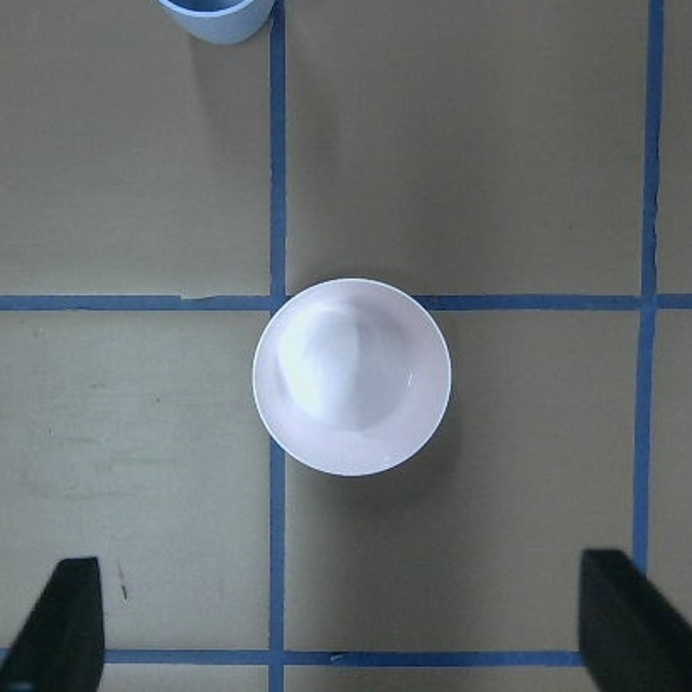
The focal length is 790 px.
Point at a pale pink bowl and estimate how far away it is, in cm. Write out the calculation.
Location: (353, 375)
Endpoints: (254, 366), (451, 388)
Apparent span = √((451 − 254)² + (388 − 366)²) = 198 px
True span ≈ 12.1 cm
Distance = focal length × true span / apparent span = 790 × 12.1 / 198 = 48.3 cm
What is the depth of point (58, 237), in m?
0.52
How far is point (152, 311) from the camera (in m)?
0.52
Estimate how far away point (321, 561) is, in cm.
53.8
